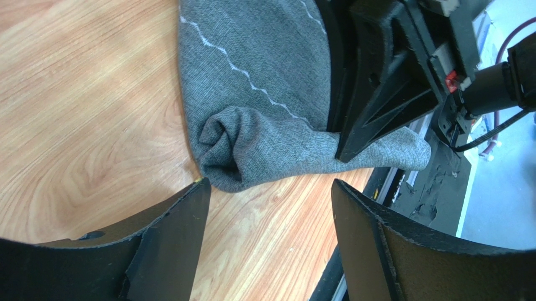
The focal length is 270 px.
Relative to the TCP, is the grey cloth at (253, 49) off to the right? True or false?
false
how far ahead along the gripper direction is the grey cloth at (253, 49)
Measure in centimeters.
12.5
